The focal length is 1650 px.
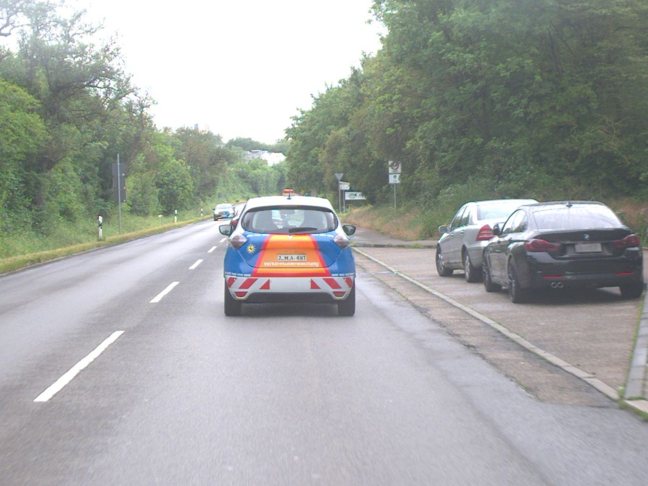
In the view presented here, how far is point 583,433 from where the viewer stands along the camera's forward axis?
11.1 meters

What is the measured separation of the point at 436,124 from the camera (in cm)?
5762

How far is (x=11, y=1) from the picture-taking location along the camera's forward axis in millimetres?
43954

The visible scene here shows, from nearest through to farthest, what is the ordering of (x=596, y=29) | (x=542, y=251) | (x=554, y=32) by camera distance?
1. (x=542, y=251)
2. (x=554, y=32)
3. (x=596, y=29)

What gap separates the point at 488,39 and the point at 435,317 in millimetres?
31650

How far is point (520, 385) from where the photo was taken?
1410cm

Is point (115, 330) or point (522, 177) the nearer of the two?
point (115, 330)

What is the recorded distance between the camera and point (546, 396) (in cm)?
1327

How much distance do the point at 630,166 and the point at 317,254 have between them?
113 feet

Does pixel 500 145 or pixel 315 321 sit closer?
pixel 315 321

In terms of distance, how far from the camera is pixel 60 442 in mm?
10347

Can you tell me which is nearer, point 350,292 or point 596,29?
point 350,292

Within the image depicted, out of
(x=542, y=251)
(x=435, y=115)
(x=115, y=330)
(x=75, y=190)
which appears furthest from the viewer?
(x=75, y=190)

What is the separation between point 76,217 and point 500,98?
25421mm

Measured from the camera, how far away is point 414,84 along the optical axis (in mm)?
68810

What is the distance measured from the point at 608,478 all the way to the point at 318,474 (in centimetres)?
164

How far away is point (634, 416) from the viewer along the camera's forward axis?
39.9 ft

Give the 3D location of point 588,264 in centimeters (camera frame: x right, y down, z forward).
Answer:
(361, 28, 2257)

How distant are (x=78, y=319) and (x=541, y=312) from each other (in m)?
6.17

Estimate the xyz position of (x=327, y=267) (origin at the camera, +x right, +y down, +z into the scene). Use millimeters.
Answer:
(36, 303, 20176)

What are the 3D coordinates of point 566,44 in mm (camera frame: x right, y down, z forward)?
(7820, -6359, 53285)

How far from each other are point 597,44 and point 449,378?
4497 centimetres

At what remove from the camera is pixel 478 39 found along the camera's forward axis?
52244 millimetres
